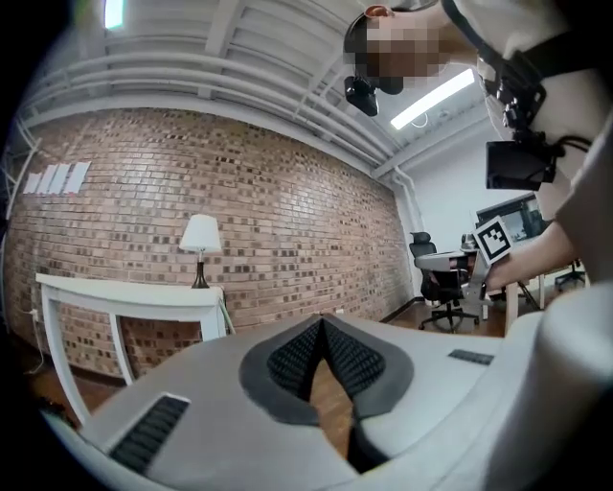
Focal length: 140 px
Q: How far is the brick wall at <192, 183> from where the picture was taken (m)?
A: 0.855 meters
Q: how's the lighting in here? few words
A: Bright, from overhead strip lights
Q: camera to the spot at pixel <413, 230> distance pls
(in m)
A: 2.404 meters
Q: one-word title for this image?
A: Workspace
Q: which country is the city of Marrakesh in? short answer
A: Morocco, in North Africa
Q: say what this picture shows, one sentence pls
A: A fisheye view of a room with a brick wall, a lamp on a white table, a large grey surface with a dark padded opening up close, and a person leaning in on the right wearing camera gear.
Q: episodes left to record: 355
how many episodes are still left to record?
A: There are 355 episodes left to record.
